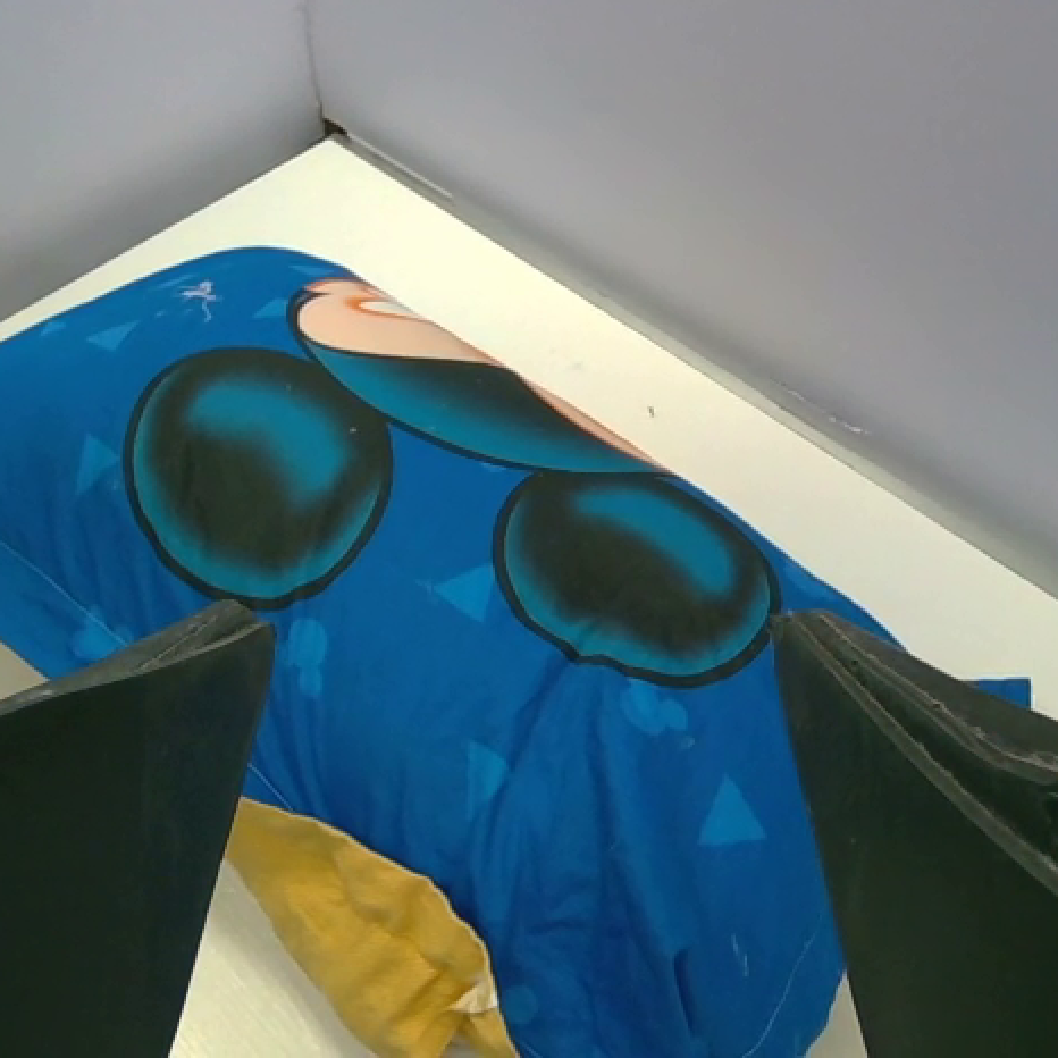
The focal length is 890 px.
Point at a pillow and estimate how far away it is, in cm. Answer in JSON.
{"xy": [525, 700], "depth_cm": 40.5}
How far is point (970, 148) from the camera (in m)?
0.59
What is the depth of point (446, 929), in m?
0.36
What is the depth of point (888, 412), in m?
0.77
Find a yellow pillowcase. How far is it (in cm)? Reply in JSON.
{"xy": [368, 927], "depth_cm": 39.1}
